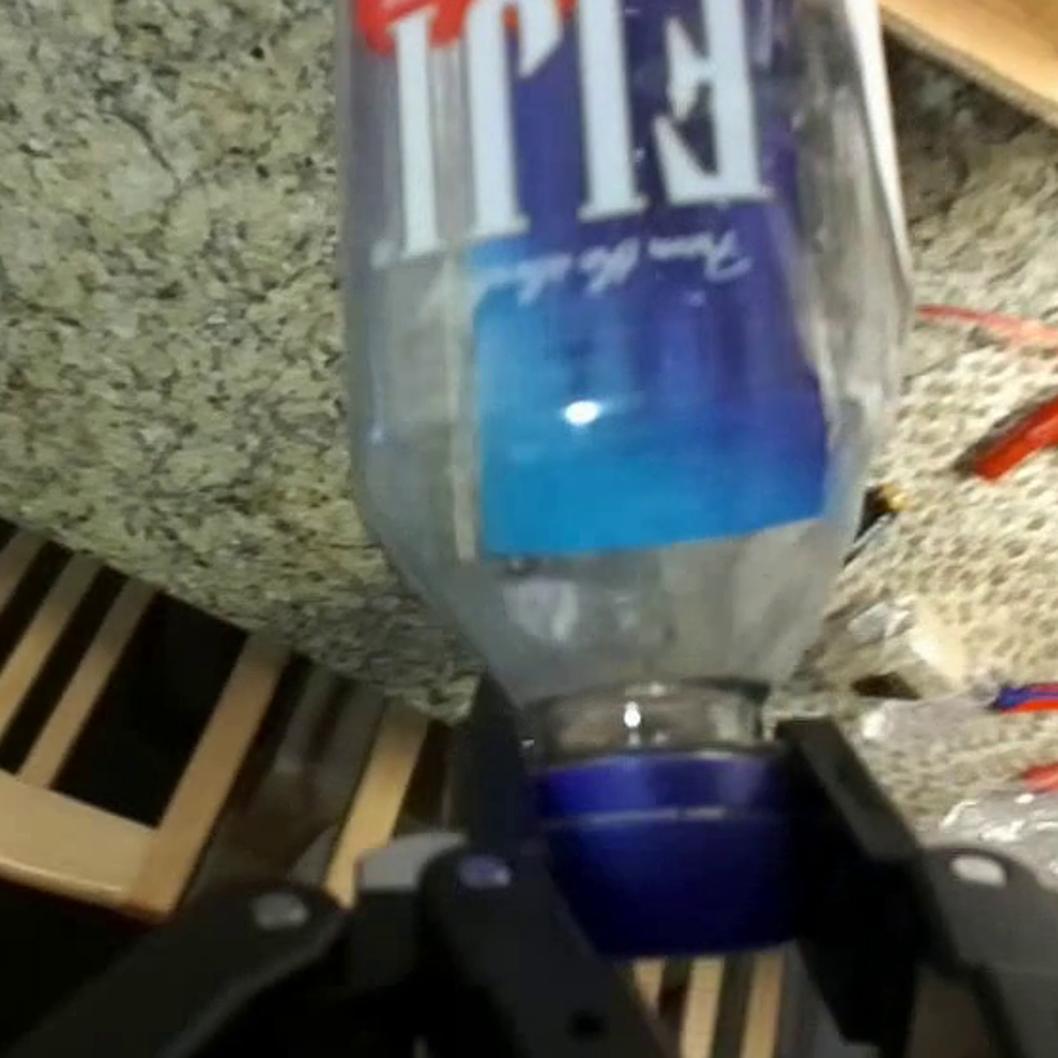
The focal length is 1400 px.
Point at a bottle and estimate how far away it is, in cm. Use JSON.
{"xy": [620, 159], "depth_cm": 14.3}
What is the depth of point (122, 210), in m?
0.635
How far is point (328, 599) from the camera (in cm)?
77.5
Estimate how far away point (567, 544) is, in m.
0.150
